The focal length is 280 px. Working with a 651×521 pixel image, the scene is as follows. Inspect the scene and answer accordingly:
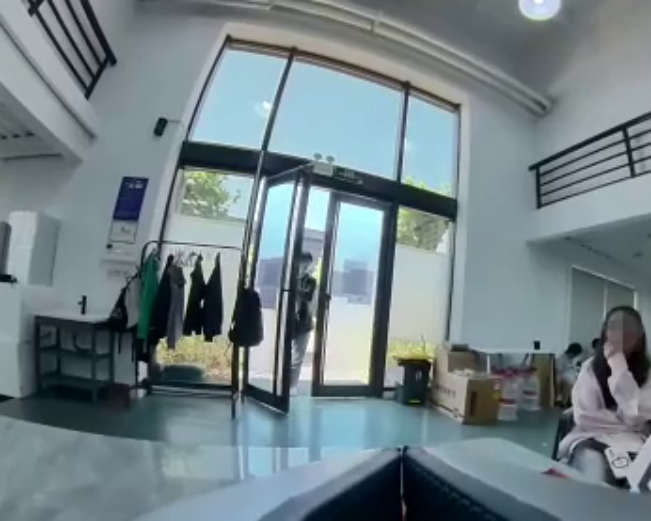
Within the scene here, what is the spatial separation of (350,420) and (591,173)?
4.214 m

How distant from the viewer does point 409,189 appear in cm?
353.3

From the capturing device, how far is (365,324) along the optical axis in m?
3.249

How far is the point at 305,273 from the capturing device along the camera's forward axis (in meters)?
3.226

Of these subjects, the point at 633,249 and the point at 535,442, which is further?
the point at 633,249

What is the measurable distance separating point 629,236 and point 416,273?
126.19 inches

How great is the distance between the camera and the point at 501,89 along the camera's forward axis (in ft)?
11.604

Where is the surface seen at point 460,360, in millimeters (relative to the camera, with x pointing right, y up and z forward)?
(1417, -1053, 2655)

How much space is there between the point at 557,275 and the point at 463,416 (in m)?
3.032

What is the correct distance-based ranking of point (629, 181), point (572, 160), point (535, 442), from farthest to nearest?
1. point (572, 160)
2. point (629, 181)
3. point (535, 442)

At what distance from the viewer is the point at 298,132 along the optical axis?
3.484 metres

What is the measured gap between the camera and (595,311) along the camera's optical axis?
144.48 inches

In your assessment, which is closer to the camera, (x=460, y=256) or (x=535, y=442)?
(x=535, y=442)

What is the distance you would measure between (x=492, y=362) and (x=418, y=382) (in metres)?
0.889

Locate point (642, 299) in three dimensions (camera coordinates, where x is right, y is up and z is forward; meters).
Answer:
(7.148, -0.547, 3.930)

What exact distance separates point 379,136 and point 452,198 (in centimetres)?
127.8

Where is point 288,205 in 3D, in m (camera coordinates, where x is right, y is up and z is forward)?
(-0.417, 0.616, 3.323)

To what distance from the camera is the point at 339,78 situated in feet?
12.204

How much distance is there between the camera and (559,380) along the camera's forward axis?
2971mm

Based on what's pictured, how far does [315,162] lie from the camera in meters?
3.384

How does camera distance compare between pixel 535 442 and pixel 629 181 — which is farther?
pixel 629 181

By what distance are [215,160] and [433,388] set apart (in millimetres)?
3538

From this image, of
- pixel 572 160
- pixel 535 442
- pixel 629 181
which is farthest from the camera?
pixel 572 160
